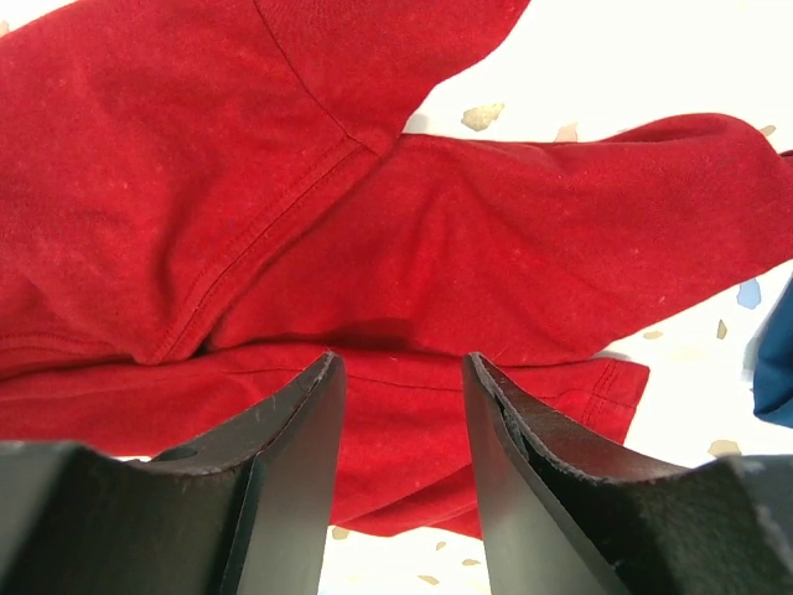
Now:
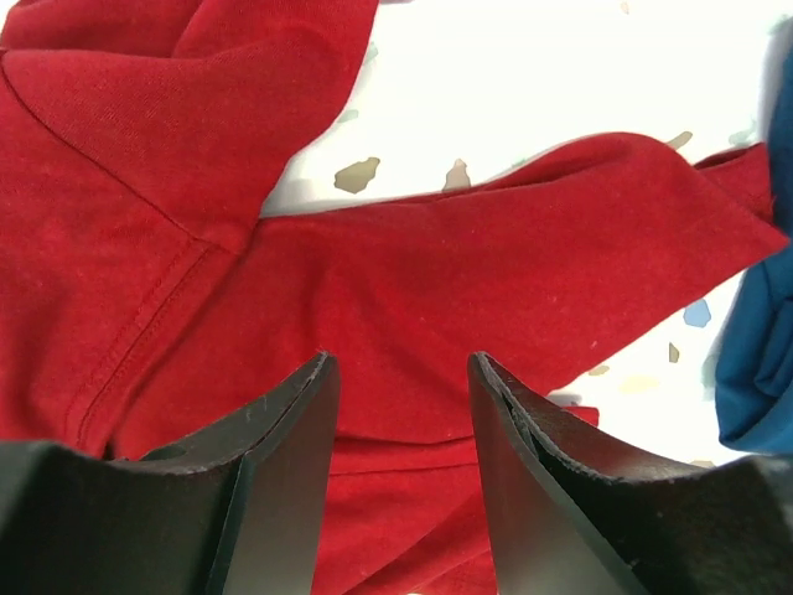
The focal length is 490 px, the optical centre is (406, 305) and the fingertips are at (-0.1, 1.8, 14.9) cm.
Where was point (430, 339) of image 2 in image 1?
[521, 270]
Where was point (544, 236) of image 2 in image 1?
[641, 190]
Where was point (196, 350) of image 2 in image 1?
[322, 239]
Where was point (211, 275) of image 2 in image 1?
[354, 172]
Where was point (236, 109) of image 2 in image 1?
[416, 26]
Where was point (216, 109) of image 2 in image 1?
[401, 23]
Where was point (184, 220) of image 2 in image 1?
[342, 118]
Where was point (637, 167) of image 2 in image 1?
[731, 143]
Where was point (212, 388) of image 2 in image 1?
[322, 282]
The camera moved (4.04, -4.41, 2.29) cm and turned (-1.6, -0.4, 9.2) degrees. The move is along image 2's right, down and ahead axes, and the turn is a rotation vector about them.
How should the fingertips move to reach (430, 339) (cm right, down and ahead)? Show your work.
Same point in image 1: (521, 270)
Lens distortion: small
Without the rotation = (521, 270) rotated by (1.6, 0.4, -9.2) degrees = (517, 238)
Parallax in y = 238 - 339 = -101 px
Pixels from centre = 238 - 305 = -67 px
Depth = (focal length × move down - pixels from centre × move ahead) / parallax = (490 × (-4.41) - (-67) × 2.29) / (-101) = (-2160.9 - (-153.43)) / (-101) = -2007.47 / (-101) = 19.9 cm
Right of the camera = (x - centre x) × depth / focal length = (430 - 406) × 19.9 / 490 = 1.0 cm
Down from the camera = (y - centre y) × depth / focal length = (339 - 305) × 19.9 / 490 = 1.4 cm
From the fingertips = (right, down, depth) - fingertips = (1.0, 1.4, 19.9) - (-0.1, 1.8, 14.9) = (1.1, -0.4, 5.0) cm
Between the fingers? no
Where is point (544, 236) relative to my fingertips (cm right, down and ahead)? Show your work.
Same point in image 1: (641, 190)
Lens distortion: small
Without the rotation = (641, 190) rotated by (1.6, 0.4, -9.2) degrees = (624, 138)
Parallax in y = 138 - 236 = -98 px
Pixels from centre = 138 - 305 = -167 px
Depth = (focal length × move down - pixels from centre × move ahead) / parallax = (490 × (-4.41) - (-167) × 2.29) / (-98) = (-2160.9 - (-382.43)) / (-98) = -1778.47 / (-98) = 18.1 cm
Right of the camera = (x - centre x) × depth / focal length = (544 - 406) × 18.1 / 490 = 5.1 cm
Down from the camera = (y - centre y) × depth / focal length = (236 - 305) × 18.1 / 490 = -2.5 cm
From the fingertips = (right, down, depth) - fingertips = (5.1, -2.5, 18.1) - (-0.1, 1.8, 14.9) = (5.2, -4.3, 3.2) cm
Between the fingers? no
